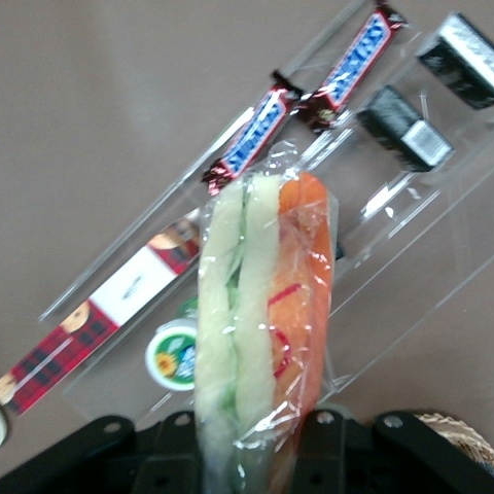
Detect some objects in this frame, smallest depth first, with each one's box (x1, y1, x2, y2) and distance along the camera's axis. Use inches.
1. red chocolate bar: [203, 71, 303, 196]; 15.4 in
2. red chocolate bar: [296, 1, 407, 133]; 15.6 in

